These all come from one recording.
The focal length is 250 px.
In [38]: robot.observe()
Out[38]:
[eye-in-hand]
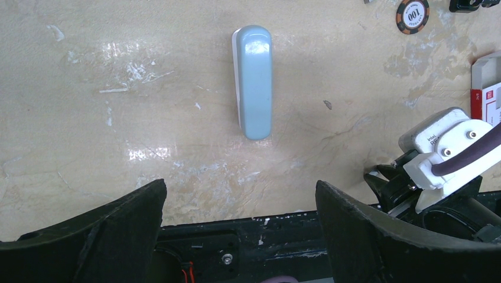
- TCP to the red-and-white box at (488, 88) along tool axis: 17.8 centimetres.
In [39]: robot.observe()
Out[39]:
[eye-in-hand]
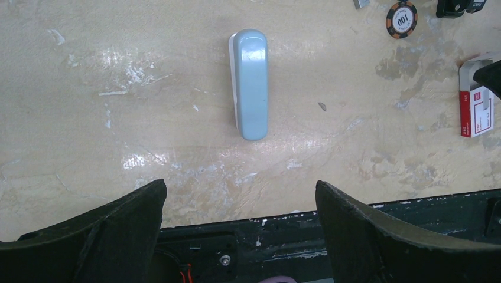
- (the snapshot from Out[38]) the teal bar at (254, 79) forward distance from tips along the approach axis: 10.8 centimetres.
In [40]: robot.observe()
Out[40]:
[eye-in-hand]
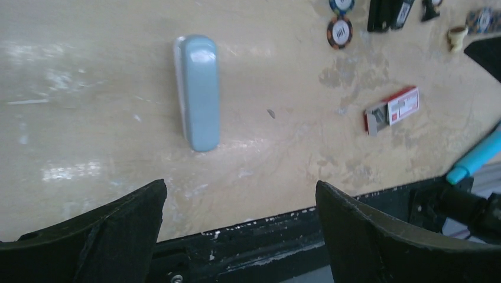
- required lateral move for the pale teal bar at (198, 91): Left.
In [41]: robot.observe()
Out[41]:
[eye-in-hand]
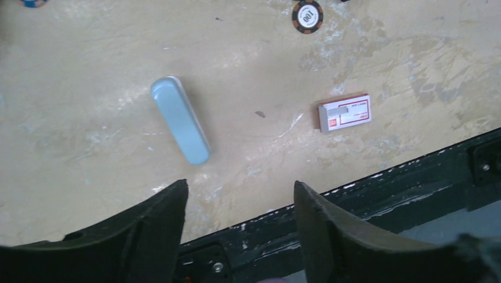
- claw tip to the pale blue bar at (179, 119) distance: 15.1 centimetres.
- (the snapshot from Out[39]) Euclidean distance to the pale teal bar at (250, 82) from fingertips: 11.3 centimetres.
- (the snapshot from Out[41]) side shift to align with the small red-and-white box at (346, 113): Right: 13.0 centimetres.
